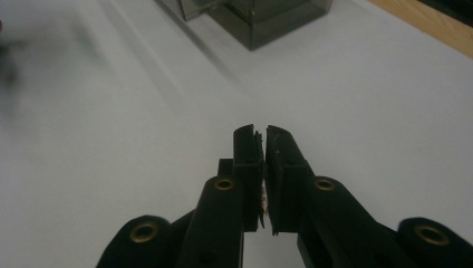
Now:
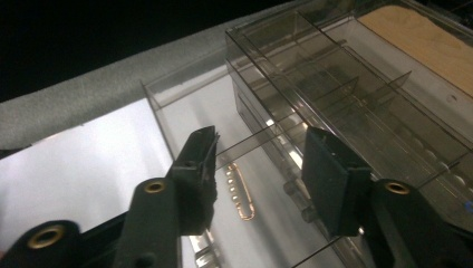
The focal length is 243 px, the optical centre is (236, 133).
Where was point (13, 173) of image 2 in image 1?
out of view
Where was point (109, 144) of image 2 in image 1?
out of view
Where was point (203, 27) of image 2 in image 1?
out of view
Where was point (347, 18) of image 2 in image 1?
out of view
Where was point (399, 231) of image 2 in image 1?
on the gripper
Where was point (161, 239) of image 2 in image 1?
on the gripper
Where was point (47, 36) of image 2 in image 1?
out of view
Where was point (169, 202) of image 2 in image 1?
on the gripper
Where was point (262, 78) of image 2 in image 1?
out of view
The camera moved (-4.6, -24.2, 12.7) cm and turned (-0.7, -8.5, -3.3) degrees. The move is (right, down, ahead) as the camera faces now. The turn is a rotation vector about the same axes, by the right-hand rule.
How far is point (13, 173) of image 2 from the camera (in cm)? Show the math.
In image 1: out of view, so can't triangulate
Estimated depth ≈ 26.0 cm
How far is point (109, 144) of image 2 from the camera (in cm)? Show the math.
In image 1: out of view, so can't triangulate
Estimated depth ≈ 26.8 cm
